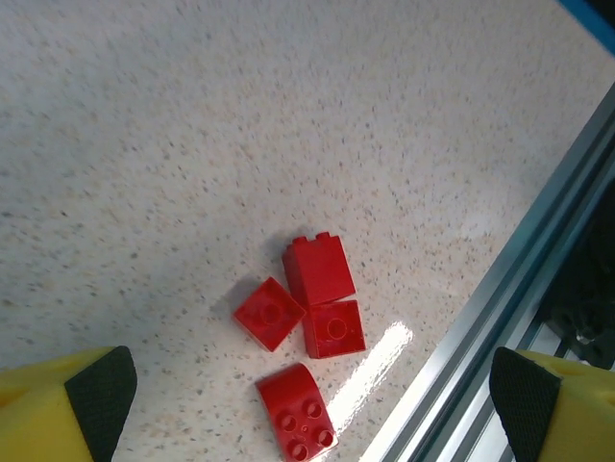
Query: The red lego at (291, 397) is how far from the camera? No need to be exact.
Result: 21 centimetres
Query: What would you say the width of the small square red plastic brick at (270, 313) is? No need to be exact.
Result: 3 centimetres
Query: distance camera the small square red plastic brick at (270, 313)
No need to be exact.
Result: 22 centimetres
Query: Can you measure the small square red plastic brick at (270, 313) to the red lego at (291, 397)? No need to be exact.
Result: 5 centimetres
